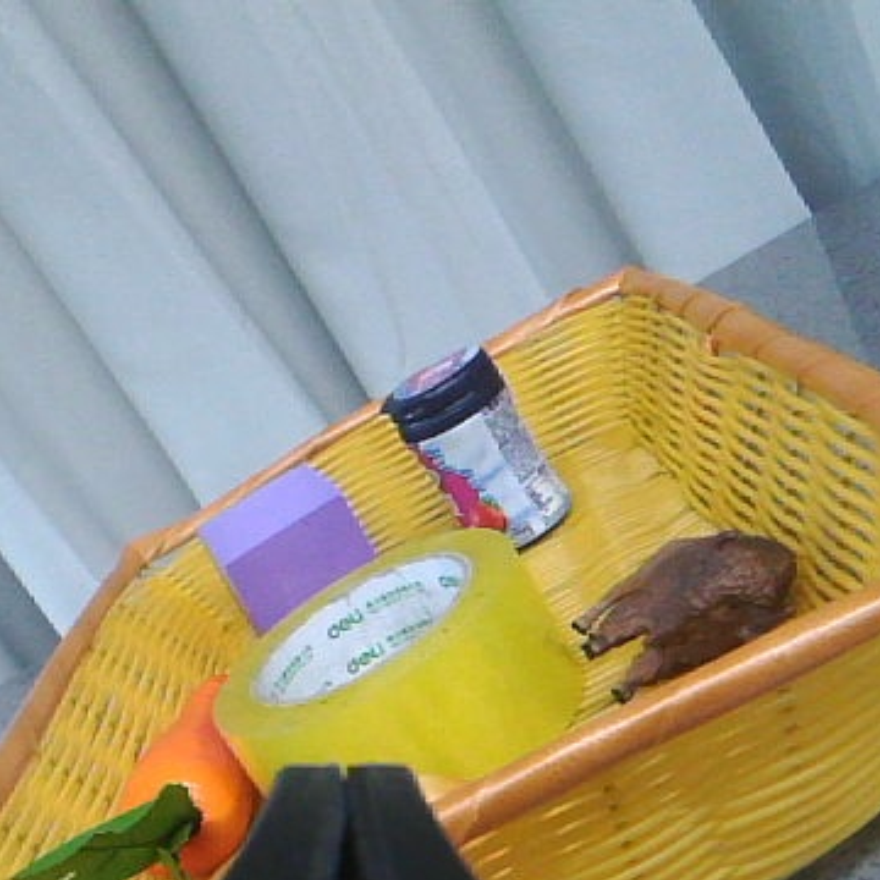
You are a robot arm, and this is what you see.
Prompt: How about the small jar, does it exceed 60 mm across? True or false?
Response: false

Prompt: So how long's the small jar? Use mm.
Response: 82

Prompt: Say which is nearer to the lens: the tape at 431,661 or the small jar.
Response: tape

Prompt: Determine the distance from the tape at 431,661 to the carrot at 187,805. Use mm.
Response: 94

